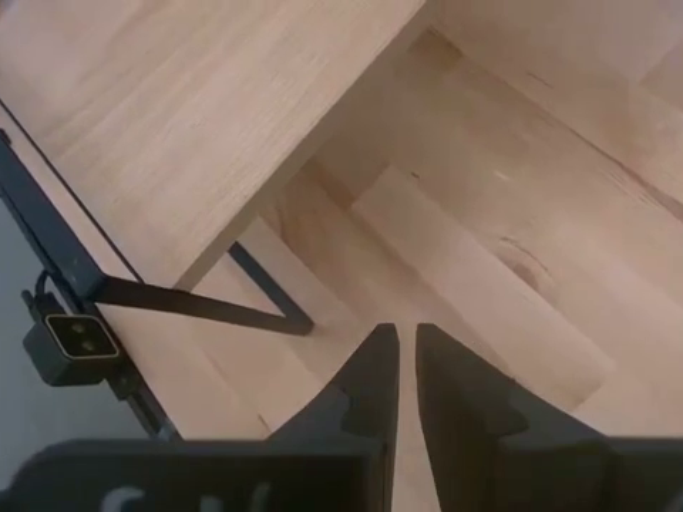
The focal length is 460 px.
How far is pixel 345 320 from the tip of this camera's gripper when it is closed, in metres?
0.209

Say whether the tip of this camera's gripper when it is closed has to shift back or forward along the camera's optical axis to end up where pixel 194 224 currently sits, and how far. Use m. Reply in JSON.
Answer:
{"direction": "forward", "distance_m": 0.081}

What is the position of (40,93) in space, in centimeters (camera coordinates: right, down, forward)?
(-14.9, -8.1, 23.6)

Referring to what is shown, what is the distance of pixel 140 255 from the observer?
0.194m

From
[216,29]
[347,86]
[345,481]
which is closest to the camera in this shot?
[345,481]

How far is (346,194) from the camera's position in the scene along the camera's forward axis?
13.13 inches

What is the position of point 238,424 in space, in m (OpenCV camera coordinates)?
(-0.072, 0.119, 0.327)

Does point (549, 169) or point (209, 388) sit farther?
point (209, 388)

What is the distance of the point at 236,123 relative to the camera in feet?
0.637

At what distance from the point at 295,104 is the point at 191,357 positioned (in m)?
0.234

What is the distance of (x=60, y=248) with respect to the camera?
163mm

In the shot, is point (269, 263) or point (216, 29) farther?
point (269, 263)

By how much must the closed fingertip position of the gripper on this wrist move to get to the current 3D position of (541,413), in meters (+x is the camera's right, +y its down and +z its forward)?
(0.012, 0.003, -0.045)

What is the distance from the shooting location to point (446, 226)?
304 millimetres

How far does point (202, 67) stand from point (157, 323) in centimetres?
22.6

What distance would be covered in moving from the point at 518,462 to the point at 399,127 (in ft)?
0.993

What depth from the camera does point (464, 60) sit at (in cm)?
32.2

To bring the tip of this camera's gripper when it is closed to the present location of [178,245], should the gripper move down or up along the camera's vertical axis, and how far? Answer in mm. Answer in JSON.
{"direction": "up", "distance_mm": 24}

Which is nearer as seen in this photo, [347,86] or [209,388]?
[347,86]

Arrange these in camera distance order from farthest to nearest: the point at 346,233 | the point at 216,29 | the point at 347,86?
the point at 346,233 > the point at 216,29 > the point at 347,86

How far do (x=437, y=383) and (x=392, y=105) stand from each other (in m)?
0.286

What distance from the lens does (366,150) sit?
0.335m

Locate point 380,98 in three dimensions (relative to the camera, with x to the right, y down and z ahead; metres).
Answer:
(0.029, -0.116, 0.339)

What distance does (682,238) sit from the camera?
0.253m

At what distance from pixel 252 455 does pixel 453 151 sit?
30.2 centimetres

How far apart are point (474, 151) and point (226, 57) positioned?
17.4cm

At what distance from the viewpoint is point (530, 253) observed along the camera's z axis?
282 millimetres
